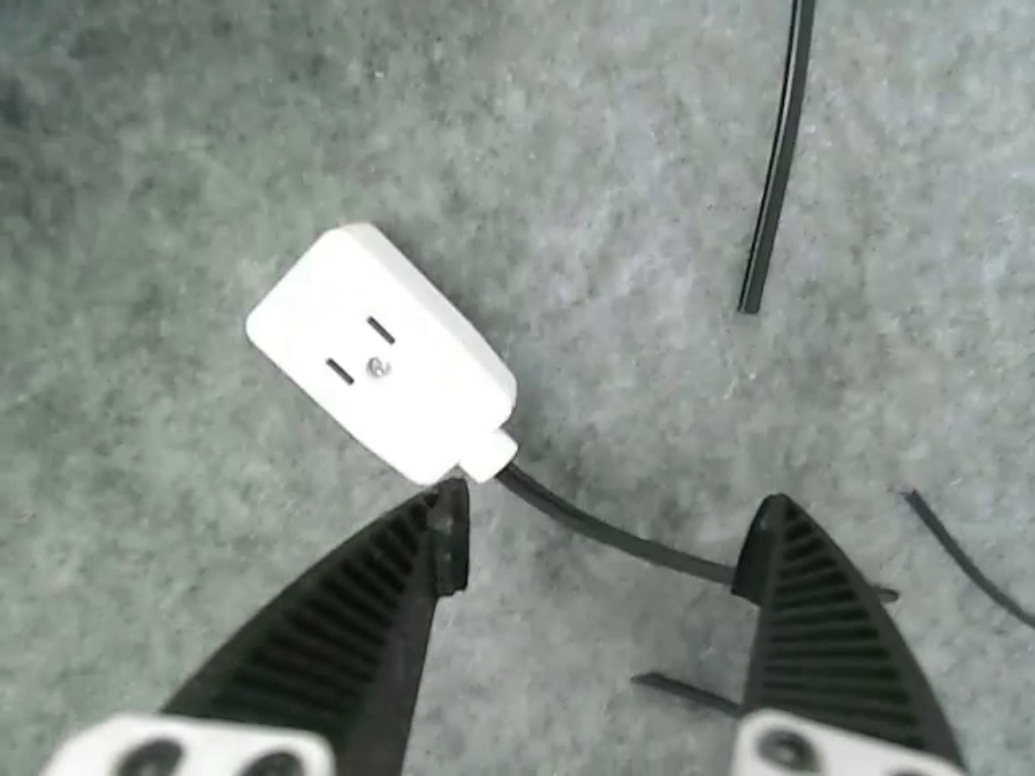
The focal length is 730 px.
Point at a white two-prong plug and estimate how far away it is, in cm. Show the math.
Position in the image: (353, 324)
Edge pixels: (294, 265), (499, 470)
Apparent span = √((499 − 294)² + (470 − 265)²) = 290 px
Real span ≈ 5.8 cm
Depth = focal length × real span / apparent span = 730 × 5.8 / 290 = 14.6 cm
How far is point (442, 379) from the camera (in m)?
0.146
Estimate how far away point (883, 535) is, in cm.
20.3
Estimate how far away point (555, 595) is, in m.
0.186
